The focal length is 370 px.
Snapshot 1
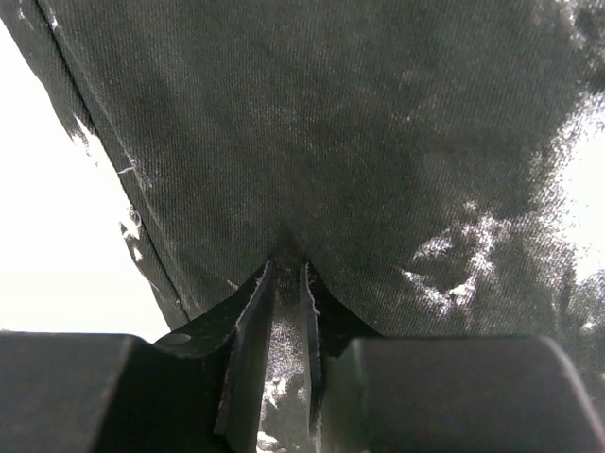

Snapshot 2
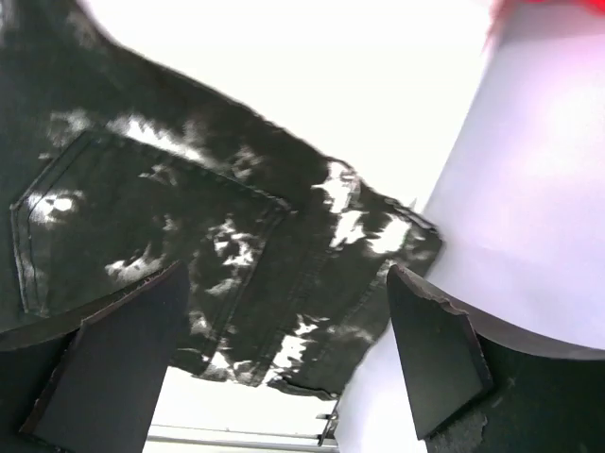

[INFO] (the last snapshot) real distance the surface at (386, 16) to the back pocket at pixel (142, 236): 225 mm
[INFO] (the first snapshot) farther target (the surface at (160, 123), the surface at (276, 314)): The surface at (276, 314)
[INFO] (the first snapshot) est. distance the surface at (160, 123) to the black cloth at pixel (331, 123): 56 mm
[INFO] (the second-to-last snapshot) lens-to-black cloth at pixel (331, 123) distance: 105 mm
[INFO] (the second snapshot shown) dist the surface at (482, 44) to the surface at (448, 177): 102 mm
